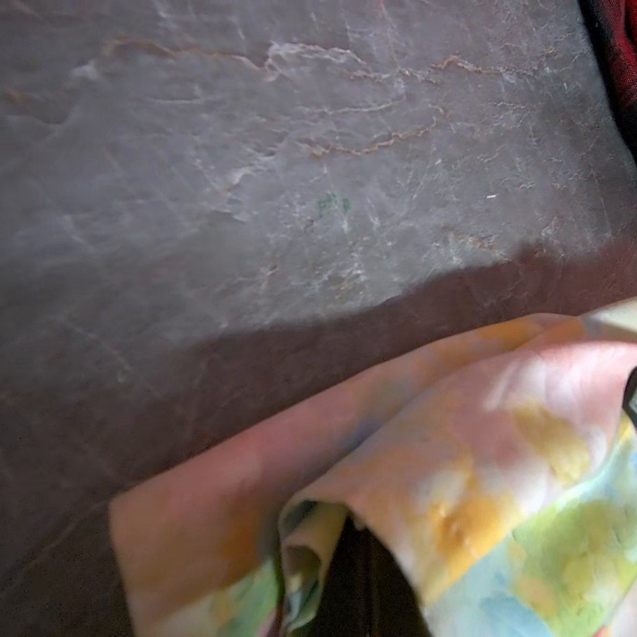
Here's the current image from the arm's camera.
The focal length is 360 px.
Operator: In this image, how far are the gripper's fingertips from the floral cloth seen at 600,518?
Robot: Approximately 0.076 m.
